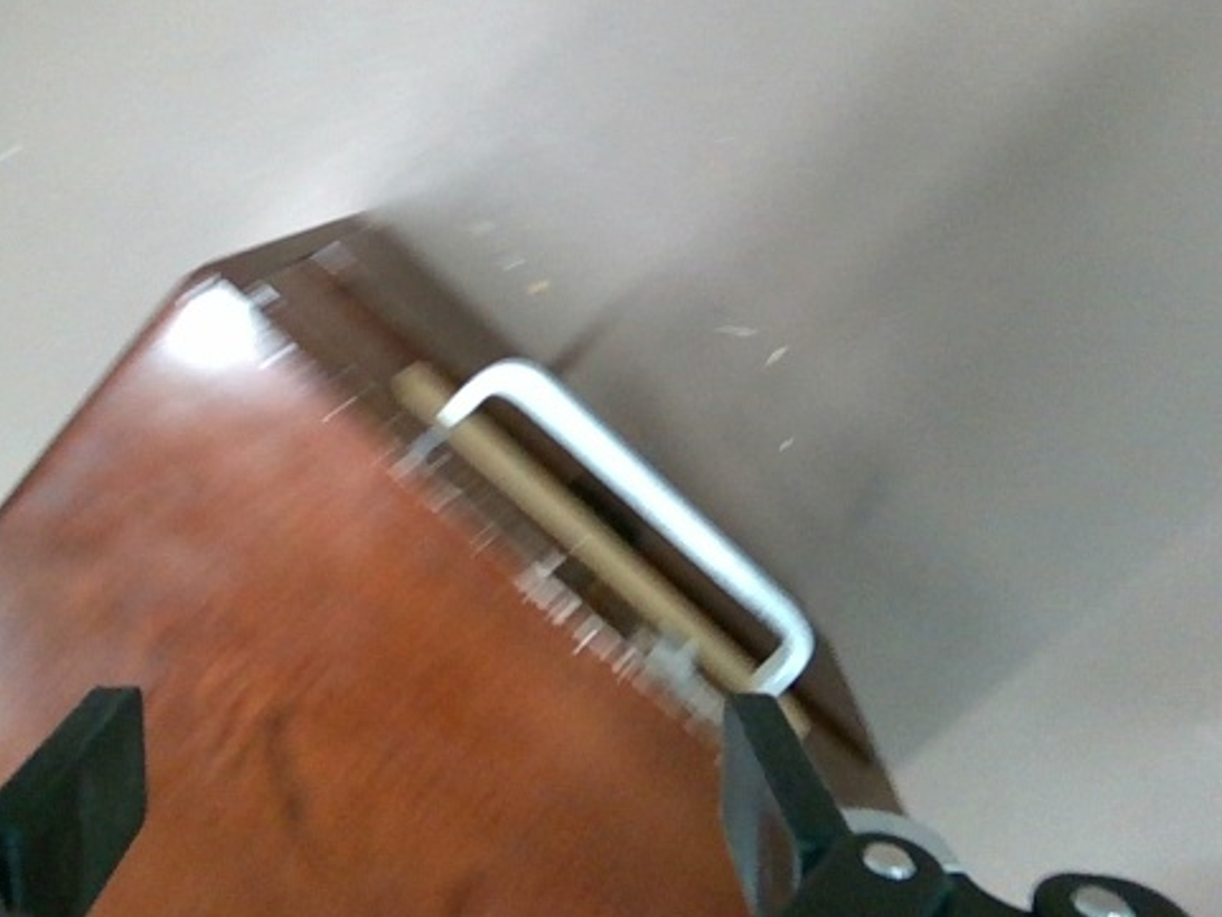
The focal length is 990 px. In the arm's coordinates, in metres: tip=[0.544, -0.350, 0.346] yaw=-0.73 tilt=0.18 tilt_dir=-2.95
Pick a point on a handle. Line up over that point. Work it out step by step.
Handle: at (517, 382)
Where the gripper would land: (528, 392)
Offset right in the picture ≈ -0.005 m
Offset up in the picture ≈ 0.004 m
Picture right, in the arm's axes = (cos(yaw), sin(yaw)) = (cos(-0.73), sin(-0.73)) = (0.745, -0.667)
Picture up, in the arm's axes = (-sin(yaw), cos(yaw)) = (0.667, 0.745)
Move = offset right × picture right + offset up × picture up = -0.005 × (0.745, -0.667) + 0.004 × (0.667, 0.745) = (-0.001, 0.006) m
New position = tip + move = (0.544, -0.350) + (-0.001, 0.006) = (0.543, -0.344) m
Distance to move = √((-0.001)² + 0.006²) = 0.006 m
Already lined up (within 0.02 m)? 0.006 < 0.02, so yes
